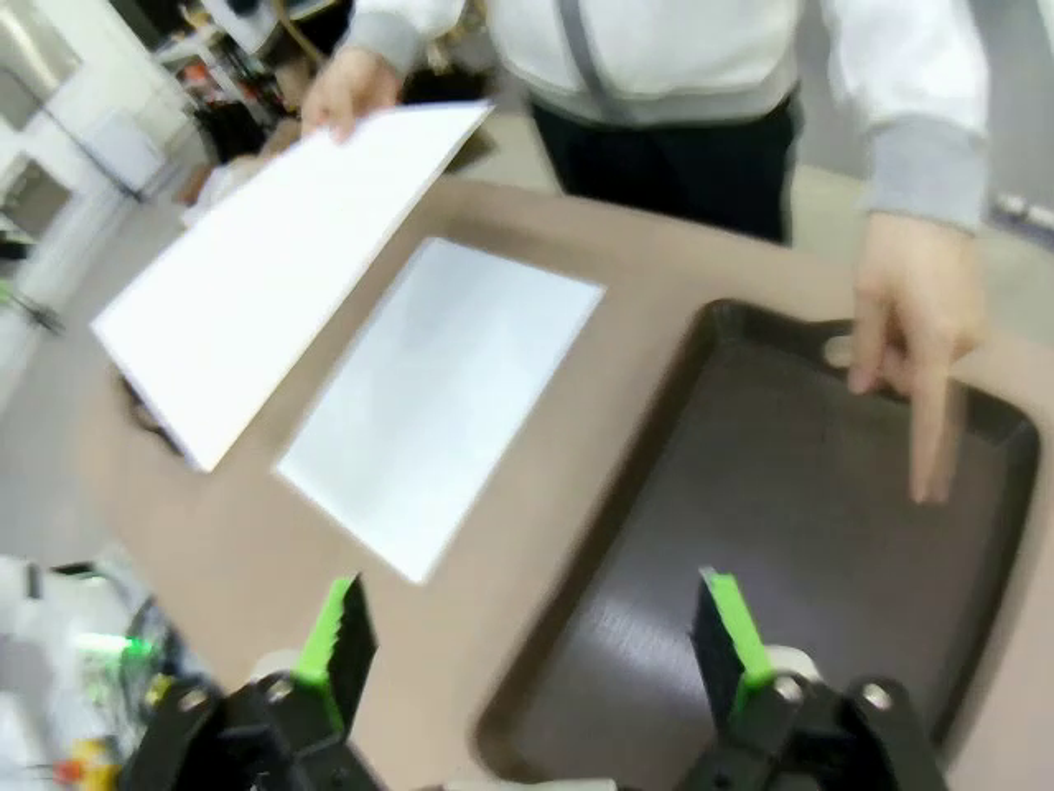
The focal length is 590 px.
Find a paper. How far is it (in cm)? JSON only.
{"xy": [470, 333], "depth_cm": 53.9}
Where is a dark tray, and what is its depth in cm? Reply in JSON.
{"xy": [766, 477], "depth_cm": 39.2}
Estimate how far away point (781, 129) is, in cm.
60.9
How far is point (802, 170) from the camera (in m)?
1.583
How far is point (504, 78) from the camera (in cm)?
224.8
